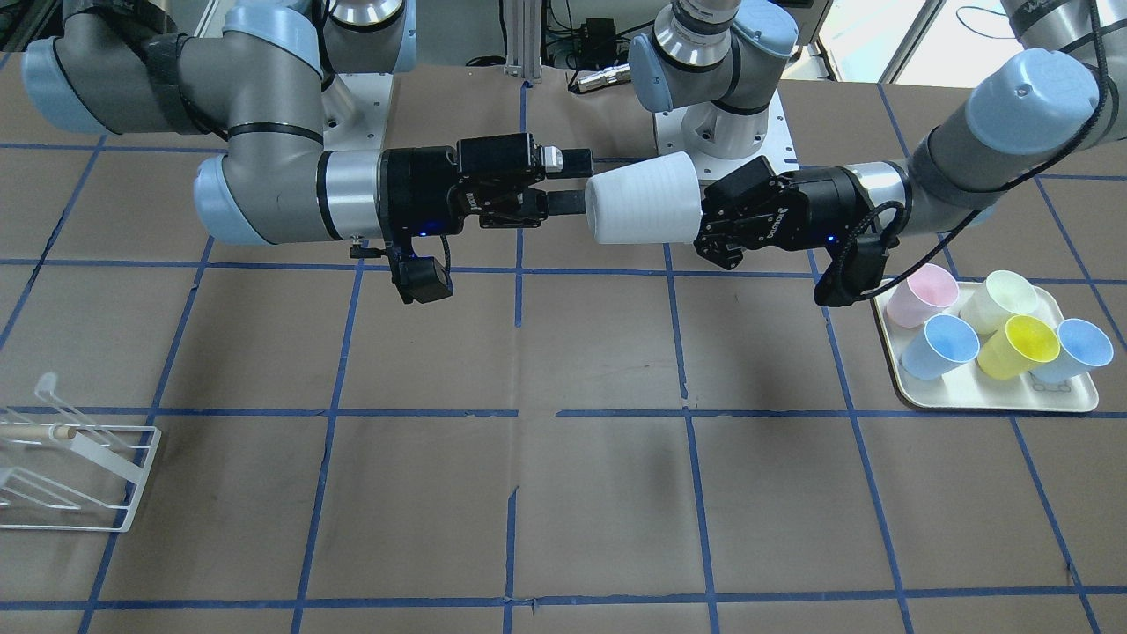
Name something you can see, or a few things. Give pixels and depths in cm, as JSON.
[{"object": "aluminium frame post", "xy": [522, 18], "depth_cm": 109.0}, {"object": "white wire cup rack", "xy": [59, 472], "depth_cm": 78.1}]
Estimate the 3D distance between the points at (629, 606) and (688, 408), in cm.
27.4
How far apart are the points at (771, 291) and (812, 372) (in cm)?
14.9
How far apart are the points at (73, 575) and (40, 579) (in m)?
0.035
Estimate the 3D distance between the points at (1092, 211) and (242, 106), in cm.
133.7
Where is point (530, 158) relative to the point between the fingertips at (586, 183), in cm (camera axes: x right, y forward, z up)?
-4.5, -7.1, 0.3
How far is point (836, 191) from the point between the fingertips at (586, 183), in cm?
22.3
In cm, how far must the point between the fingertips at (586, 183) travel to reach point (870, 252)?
24.3
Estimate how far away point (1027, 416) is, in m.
0.886
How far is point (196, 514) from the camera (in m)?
0.768
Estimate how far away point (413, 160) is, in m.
0.500
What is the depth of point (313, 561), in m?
0.746
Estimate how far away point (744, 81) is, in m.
0.954
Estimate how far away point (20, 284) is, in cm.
91.2
